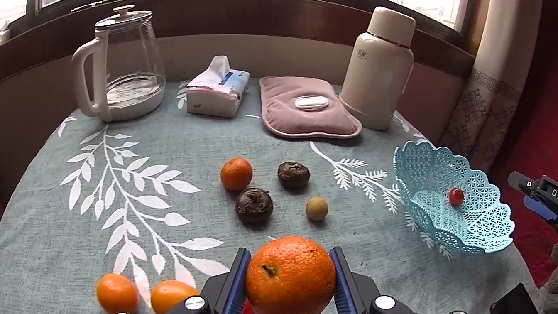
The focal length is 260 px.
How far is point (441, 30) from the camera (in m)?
0.748
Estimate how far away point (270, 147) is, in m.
0.377
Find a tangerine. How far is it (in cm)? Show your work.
Pixel: (236, 173)
Edge pixels: (221, 182), (252, 167)
Size in pixels = sqrt((252 - 221)^2 + (182 - 167)^2) = 34 px
Physical size ≈ 4.0 cm
Distance = focal length * physical size / size in pixels = 260 * 4.0 / 34 = 30.6 cm
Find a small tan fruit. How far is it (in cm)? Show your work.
Pixel: (316, 208)
Edge pixels: (314, 197), (320, 222)
Size in pixels = sqrt((320 - 314)^2 + (222 - 197)^2) = 26 px
Physical size ≈ 3.0 cm
Distance = focal length * physical size / size in pixels = 260 * 3.0 / 26 = 30.0 cm
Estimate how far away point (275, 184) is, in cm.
32.8
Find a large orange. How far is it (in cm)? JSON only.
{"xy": [291, 280], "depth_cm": 9.1}
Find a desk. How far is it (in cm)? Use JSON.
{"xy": [85, 231], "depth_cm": 21.7}
